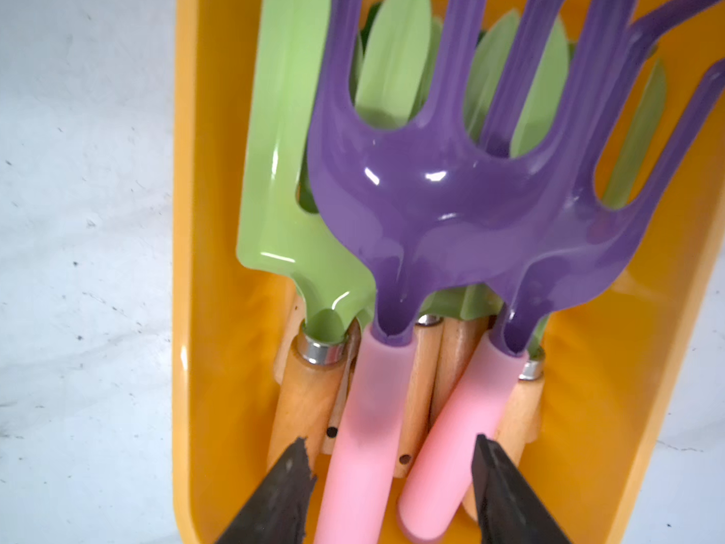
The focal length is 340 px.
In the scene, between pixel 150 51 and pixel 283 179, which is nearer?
pixel 283 179

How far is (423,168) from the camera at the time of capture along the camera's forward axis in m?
0.089

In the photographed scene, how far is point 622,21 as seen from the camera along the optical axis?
0.074m

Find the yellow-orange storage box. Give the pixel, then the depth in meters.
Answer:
[195, 225], 0.097 meters

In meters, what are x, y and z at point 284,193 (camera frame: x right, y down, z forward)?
(-0.023, -0.022, 0.107)

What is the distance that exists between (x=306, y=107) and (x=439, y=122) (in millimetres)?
37

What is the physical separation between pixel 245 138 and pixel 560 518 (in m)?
0.178

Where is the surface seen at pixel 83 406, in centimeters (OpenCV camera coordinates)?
(-14.0, 6.3, 18.9)

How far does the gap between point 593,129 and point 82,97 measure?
19.7cm

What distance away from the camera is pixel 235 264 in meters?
0.119

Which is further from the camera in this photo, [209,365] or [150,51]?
[150,51]

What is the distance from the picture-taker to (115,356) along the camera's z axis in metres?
0.183

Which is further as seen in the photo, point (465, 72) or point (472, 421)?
point (472, 421)

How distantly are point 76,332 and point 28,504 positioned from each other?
100 millimetres

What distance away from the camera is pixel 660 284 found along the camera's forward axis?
10.6 centimetres

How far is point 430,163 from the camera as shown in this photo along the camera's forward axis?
8.9 centimetres

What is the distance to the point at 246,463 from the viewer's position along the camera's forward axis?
0.135m

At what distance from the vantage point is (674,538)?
200mm
